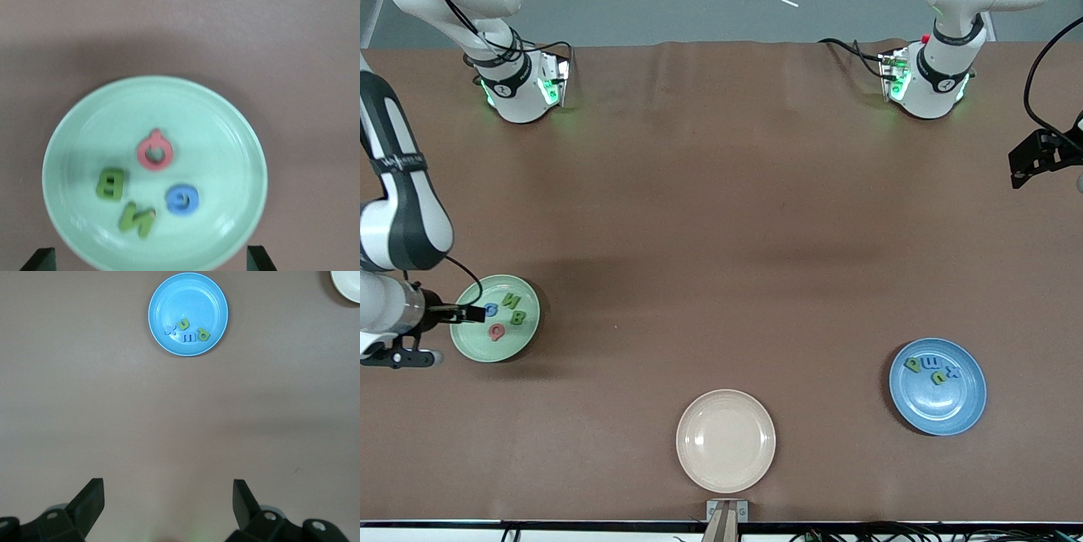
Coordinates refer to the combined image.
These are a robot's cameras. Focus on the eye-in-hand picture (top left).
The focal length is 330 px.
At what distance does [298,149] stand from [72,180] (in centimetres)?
21.2

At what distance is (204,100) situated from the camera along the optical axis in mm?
278

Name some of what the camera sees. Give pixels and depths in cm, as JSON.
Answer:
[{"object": "pale green plate", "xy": [225, 145], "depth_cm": 29.5}]

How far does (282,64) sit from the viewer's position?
0.280 metres

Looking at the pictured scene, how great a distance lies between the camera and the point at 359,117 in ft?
0.970

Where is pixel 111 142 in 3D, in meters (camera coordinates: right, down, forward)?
(-0.062, 0.006, 0.294)

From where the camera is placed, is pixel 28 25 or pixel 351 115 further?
pixel 351 115

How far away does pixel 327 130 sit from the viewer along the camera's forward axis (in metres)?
0.299

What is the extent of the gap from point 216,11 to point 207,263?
22.9 centimetres

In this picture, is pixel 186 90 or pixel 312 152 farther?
pixel 312 152

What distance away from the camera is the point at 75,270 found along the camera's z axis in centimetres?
33.7

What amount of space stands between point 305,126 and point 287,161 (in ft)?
0.120

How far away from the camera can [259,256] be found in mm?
135

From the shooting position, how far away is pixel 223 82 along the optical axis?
11.16 inches

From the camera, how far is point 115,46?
10.70 inches

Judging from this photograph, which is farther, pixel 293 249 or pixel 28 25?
pixel 293 249

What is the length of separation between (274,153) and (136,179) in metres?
0.131

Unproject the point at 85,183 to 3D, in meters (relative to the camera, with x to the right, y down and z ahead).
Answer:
(-0.089, 0.045, 0.303)
